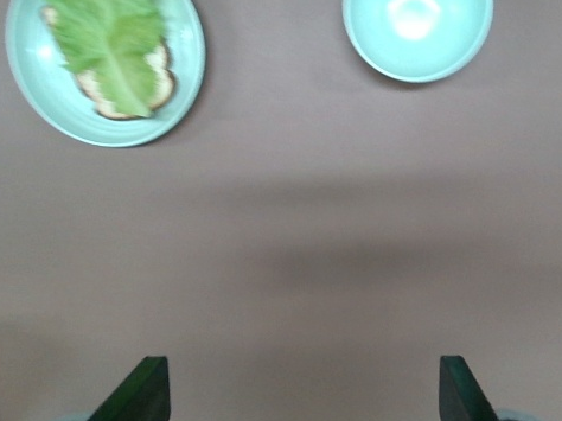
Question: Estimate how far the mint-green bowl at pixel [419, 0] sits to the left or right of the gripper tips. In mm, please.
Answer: 95 millimetres to the right, roughly.

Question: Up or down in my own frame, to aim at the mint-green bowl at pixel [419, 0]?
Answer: Move the hand up.

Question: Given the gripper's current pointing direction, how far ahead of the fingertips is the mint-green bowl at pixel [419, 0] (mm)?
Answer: About 320 millimetres, forward only.

